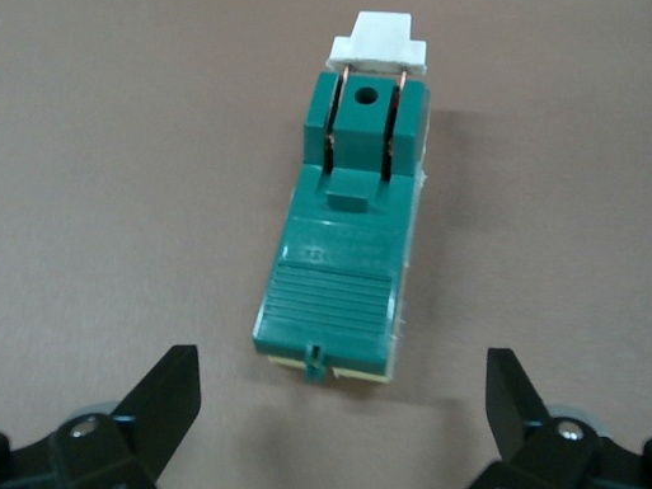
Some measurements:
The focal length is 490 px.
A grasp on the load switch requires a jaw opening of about 4.4 centimeters.
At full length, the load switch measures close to 14.0 centimeters.
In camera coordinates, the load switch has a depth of 17.2 centimeters.
